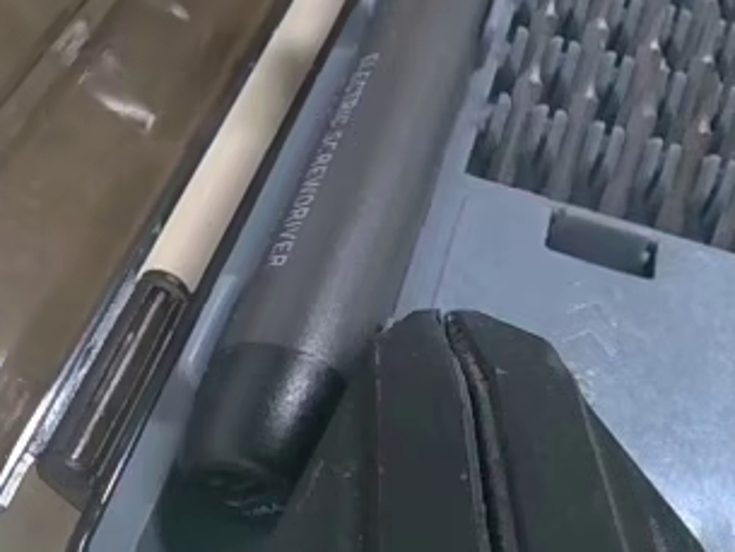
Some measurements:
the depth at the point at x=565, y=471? 6.7 centimetres
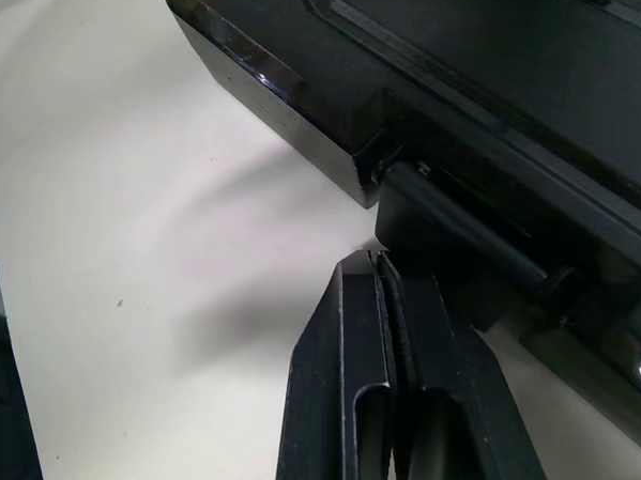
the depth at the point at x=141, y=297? 11.9 centimetres
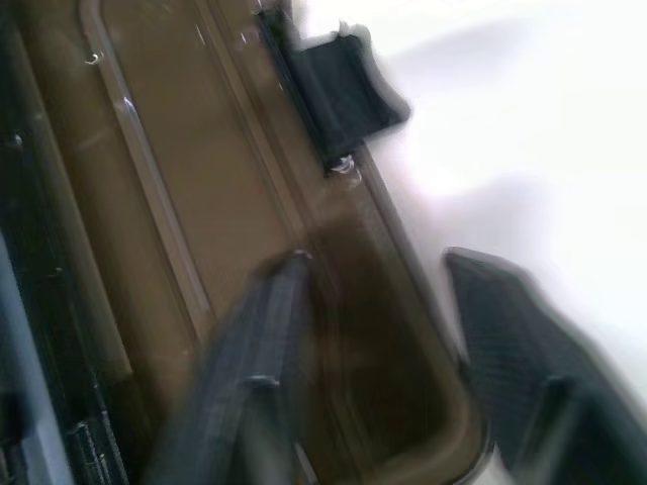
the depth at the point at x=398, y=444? 8.6 centimetres
